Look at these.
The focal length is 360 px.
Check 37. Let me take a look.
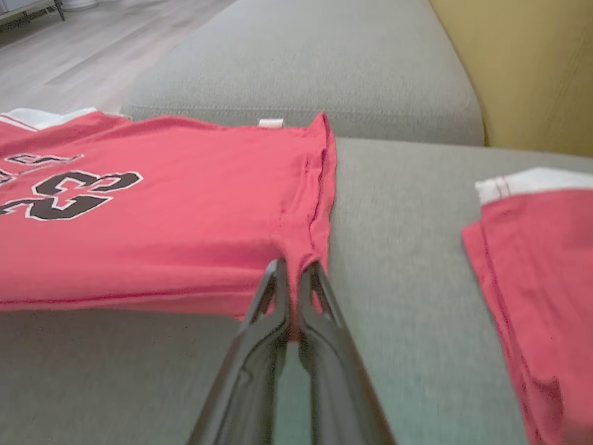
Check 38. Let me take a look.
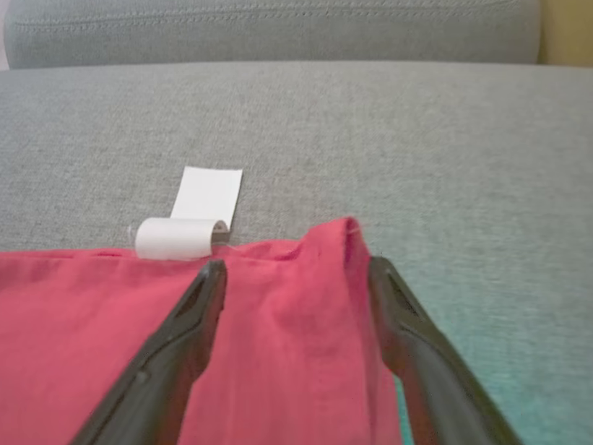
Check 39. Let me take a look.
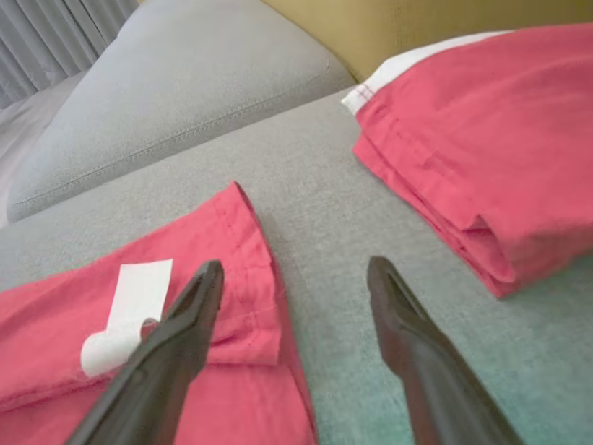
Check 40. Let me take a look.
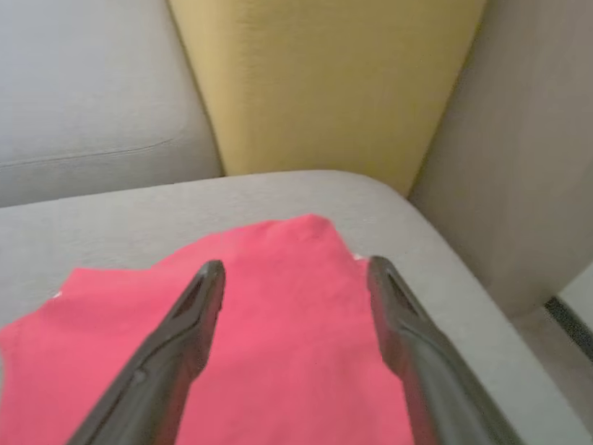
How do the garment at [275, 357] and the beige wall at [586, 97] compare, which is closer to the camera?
garment
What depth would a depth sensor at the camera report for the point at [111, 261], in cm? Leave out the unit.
26.3
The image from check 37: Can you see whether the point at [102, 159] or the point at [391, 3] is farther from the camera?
point at [391, 3]
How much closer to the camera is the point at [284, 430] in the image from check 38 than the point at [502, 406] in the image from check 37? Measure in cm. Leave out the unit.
5.8
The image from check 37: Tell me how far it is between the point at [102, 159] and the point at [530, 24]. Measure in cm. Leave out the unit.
48.9
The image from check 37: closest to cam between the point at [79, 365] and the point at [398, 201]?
point at [79, 365]
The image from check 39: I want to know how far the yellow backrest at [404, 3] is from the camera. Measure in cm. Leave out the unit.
41.0
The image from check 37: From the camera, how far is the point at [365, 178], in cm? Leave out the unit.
28.3
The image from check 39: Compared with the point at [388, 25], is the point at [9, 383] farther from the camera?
Nope
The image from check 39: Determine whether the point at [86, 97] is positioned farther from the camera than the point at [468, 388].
Yep
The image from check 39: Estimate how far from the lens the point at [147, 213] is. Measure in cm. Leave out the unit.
24.7
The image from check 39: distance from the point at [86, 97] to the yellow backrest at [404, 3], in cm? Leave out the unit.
56.2
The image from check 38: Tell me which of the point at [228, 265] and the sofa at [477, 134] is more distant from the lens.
sofa at [477, 134]
